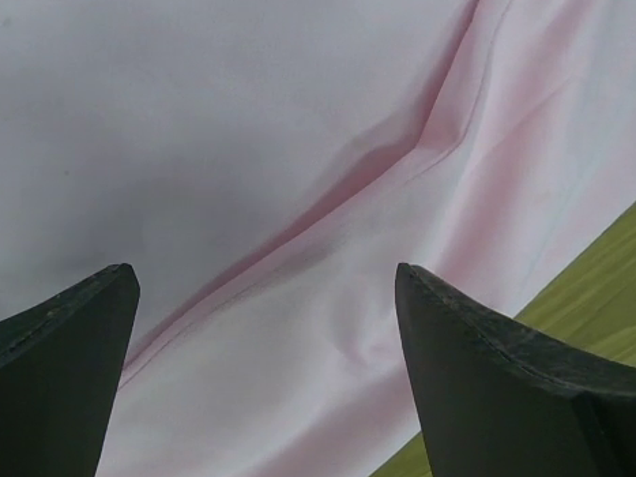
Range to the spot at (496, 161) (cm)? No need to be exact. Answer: Around 19 cm.
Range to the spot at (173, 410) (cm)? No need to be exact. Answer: Around 19 cm.
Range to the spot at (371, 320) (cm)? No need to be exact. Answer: Around 20 cm.
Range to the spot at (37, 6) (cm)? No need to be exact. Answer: Around 12 cm.
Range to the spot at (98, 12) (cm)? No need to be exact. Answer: Around 13 cm.
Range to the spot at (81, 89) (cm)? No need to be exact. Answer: Around 14 cm.
